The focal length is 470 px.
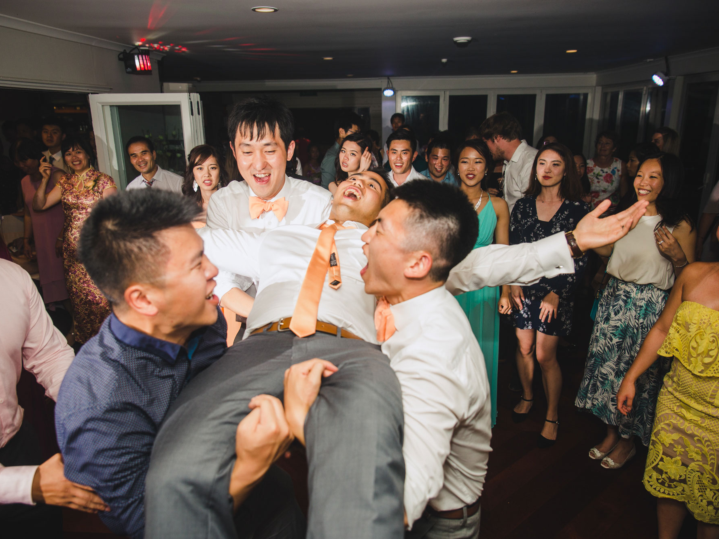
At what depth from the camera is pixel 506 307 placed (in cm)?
290

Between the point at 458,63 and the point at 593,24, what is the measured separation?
3.20 m

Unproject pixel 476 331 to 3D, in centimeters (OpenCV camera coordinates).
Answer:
(73, 38, 290)

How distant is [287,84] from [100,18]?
256 inches

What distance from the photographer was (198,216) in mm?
1192

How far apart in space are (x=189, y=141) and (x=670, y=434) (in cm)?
482

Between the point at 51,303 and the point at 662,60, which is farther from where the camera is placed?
the point at 662,60

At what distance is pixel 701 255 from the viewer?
430 cm

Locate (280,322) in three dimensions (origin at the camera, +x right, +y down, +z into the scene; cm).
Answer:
(-23, 15, 134)

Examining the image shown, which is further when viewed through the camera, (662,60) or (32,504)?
(662,60)

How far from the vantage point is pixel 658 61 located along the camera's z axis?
23.4 ft

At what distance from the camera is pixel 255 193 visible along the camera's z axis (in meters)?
2.39

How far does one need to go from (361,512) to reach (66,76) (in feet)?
17.6

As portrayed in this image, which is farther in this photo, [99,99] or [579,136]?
[579,136]

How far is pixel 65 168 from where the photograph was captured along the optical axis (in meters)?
4.68

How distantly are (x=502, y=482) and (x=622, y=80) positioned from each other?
27.4 ft

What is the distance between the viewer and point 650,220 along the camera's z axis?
2.50 meters

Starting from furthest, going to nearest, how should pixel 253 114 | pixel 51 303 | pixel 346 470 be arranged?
1. pixel 51 303
2. pixel 253 114
3. pixel 346 470

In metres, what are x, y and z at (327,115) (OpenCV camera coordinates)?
(-0.77, -3.66, 11.12)

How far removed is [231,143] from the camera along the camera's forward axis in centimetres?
241

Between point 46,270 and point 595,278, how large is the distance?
454 cm

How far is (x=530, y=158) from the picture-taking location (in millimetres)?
4006

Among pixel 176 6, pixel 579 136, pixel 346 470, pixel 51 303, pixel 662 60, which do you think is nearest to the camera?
pixel 346 470
